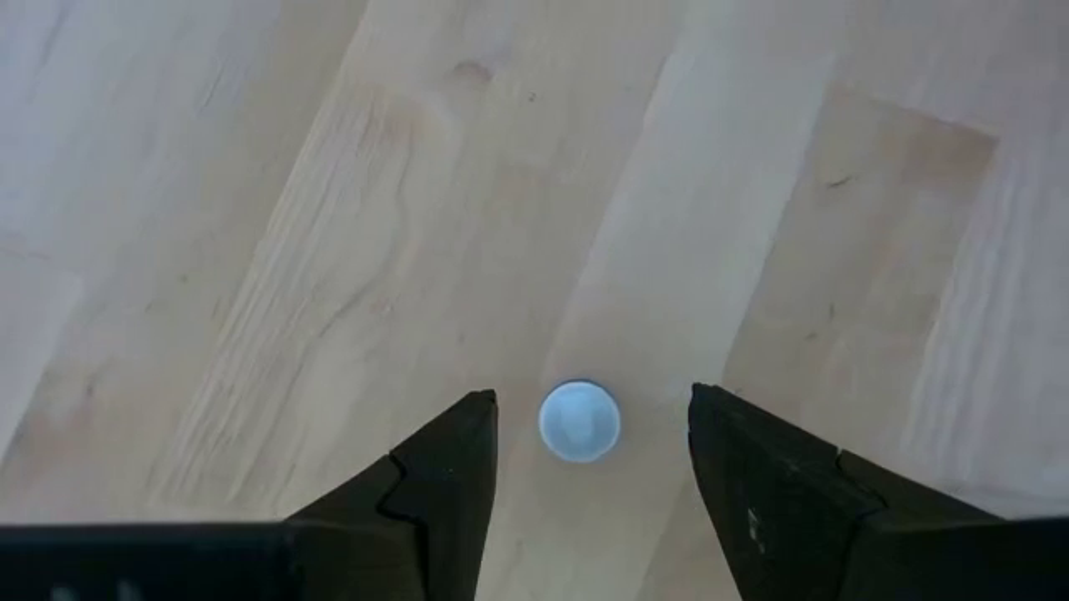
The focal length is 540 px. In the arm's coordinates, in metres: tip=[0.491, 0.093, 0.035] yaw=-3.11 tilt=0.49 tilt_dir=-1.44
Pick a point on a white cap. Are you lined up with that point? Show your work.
White cap: at (580, 414)
Going straight down, the gripper lands at: (586, 396)
Gap right in the picture ≈ -0.001 m
Gap up in the picture ≈ -0.005 m
Picture right, in the arm's axes = (cos(yaw), sin(yaw)) = (cos(-3.11), sin(-3.11)) = (-1.000, -0.032)
Picture up, in the arm's axes = (-sin(yaw), cos(yaw)) = (0.032, -1.000)
Move = gap right * picture right + gap up * picture up = -0.001 * (-1.000, -0.032) + (-0.005) * (0.032, -1.000) = (0.001, 0.005) m
Target = tip + move = (0.491, 0.093) + (0.001, 0.005) = (0.492, 0.098) m
Length of the move = sqrt(0.001^2 + 0.005^2) = 0.005 m
Lined up (within 0.02 m)? 0.005 < 0.02, so yes
